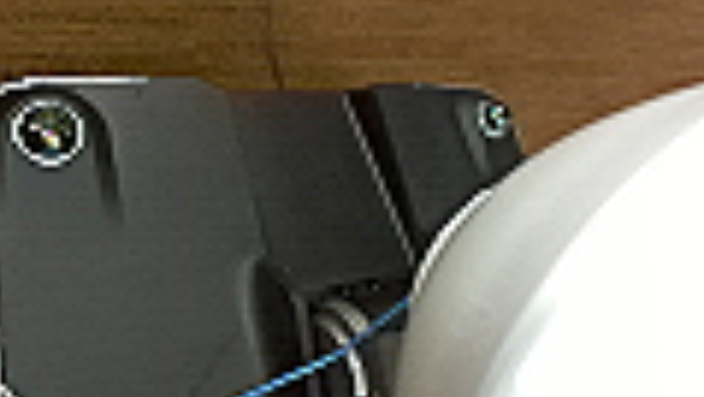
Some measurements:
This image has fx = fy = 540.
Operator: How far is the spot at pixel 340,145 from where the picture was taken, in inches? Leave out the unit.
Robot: 25.4
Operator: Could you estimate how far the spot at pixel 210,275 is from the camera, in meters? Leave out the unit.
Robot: 0.456
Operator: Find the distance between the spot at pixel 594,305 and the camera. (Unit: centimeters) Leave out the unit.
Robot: 13.8
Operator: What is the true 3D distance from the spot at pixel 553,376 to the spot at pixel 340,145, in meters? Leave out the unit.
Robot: 0.498
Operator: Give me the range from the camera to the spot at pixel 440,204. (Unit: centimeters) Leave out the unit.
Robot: 64.1
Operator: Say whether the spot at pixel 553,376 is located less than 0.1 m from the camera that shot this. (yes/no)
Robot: no
